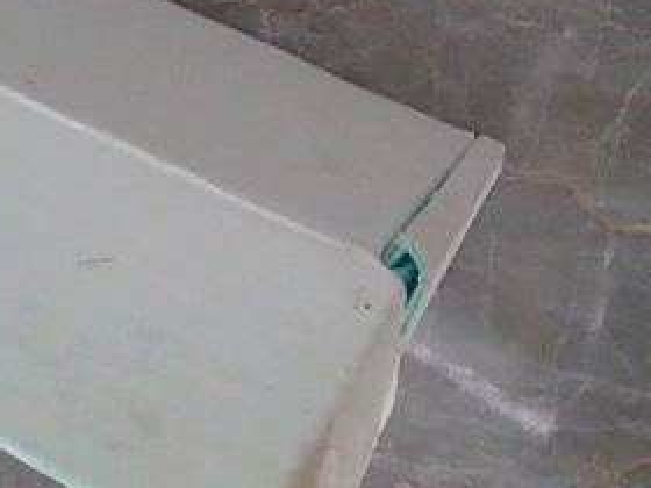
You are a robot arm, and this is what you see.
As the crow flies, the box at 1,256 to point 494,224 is 130mm.
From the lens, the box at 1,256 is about 97mm away.
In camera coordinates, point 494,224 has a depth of 205mm.
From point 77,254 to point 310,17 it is 118mm.
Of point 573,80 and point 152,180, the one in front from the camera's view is point 152,180.
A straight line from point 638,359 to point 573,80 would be 64mm long.
